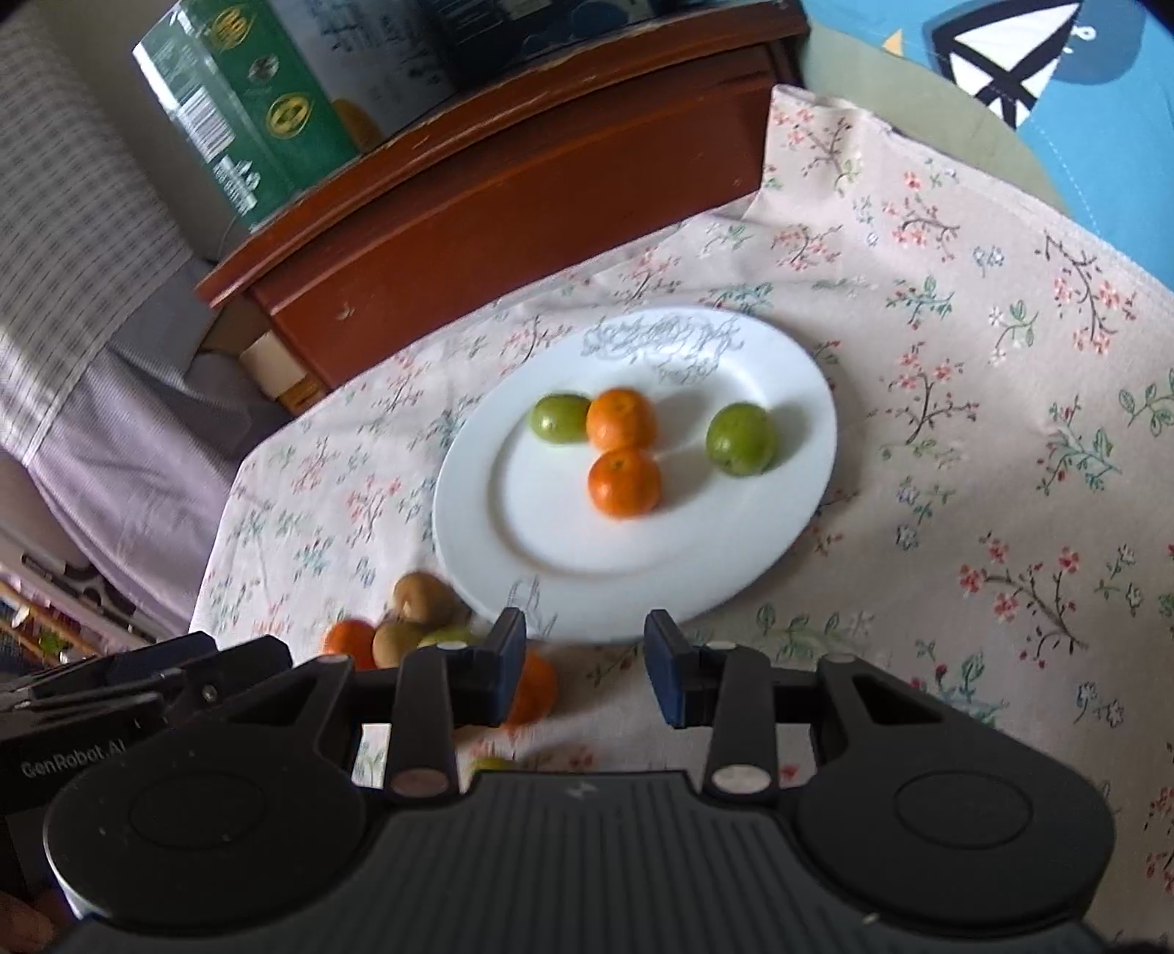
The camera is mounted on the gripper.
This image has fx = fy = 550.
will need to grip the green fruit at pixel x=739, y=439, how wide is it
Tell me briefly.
Roughly 3.0 centimeters.
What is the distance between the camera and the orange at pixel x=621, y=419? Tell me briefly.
Looks like 24.4 centimeters.
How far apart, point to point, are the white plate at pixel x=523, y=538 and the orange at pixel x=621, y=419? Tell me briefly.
It's about 7.2 centimeters.
